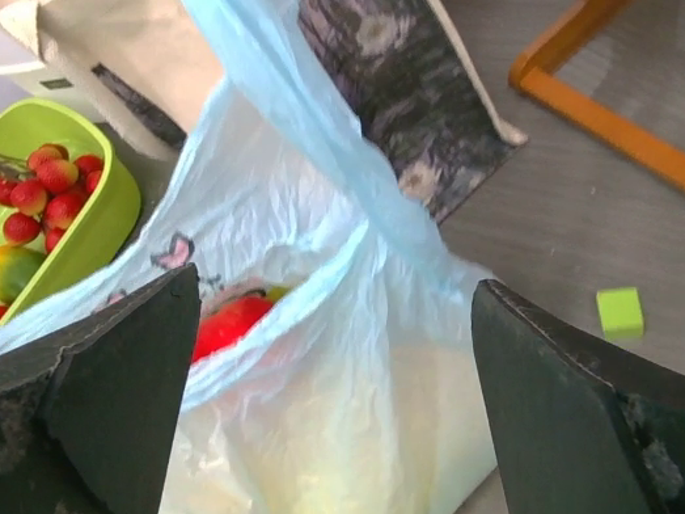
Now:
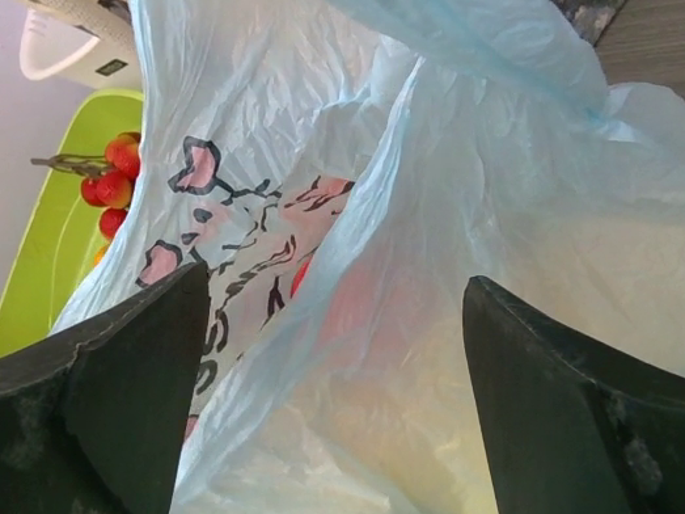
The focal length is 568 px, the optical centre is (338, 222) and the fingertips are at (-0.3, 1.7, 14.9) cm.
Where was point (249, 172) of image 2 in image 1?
[209, 267]
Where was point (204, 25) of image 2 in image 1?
[219, 166]
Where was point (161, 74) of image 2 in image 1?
[181, 187]
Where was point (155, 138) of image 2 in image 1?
[156, 226]
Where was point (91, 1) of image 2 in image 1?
[89, 72]
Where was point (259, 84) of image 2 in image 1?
[238, 214]
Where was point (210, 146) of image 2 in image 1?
[190, 242]
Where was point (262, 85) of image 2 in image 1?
[240, 216]
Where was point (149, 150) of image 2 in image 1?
[150, 233]
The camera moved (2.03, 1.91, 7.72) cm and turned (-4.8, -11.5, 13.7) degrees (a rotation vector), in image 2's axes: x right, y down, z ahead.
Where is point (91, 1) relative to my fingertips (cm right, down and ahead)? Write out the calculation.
Same point in image 1: (89, 72)
Lens distortion: small
Corrected for the turn = (89, 72) rotated by (4.8, 11.5, -13.7) degrees = (179, 80)
Shift in x = 179 - 91 = 88 px
Pixels from centre = 179 - 338 = -159 px
Depth = (focal length × move right - pixels from centre × move ahead) / shift = (568 × 2.03 - (-159) × 7.72) / 88 = (1153.04 - (-1227.48)) / 88 = 2380.52 / 88 = 27.1 cm
Right of the camera ≈ -11.9 cm
Down from the camera ≈ -10.6 cm
From the fingertips = (right, down, depth) - fingertips = (-11.9, -10.6, 27.1) - (-0.3, 1.7, 14.9) = (-11.6, -12.3, 12.2) cm
Would the fingertips close on that exact spot? no
